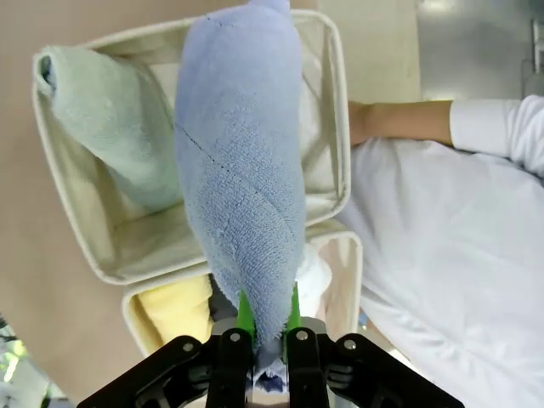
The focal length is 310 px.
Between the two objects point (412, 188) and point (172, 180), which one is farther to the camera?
point (412, 188)

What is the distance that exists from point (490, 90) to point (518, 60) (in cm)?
58.3

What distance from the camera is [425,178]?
1.182 ft

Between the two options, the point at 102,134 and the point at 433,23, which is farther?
the point at 433,23

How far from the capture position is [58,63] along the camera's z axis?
0.121 metres

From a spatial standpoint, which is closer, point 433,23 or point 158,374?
point 158,374

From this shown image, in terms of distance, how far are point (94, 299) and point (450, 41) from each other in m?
2.072

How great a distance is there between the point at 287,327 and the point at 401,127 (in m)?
0.378

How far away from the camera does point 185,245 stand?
307 millimetres

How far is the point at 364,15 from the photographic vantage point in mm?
1217

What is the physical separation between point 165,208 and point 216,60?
0.832ft

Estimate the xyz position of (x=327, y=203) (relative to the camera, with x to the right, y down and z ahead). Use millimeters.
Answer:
(62, -8, 342)

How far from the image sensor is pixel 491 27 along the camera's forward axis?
1.502m

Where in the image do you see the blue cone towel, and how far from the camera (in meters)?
(242,171), 0.148 meters

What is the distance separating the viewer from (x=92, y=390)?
1.553ft

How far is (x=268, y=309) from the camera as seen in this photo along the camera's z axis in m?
0.129

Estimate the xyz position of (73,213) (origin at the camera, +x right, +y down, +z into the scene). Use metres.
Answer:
(-0.174, 0.002, 0.230)

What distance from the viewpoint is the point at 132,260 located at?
29.0 centimetres
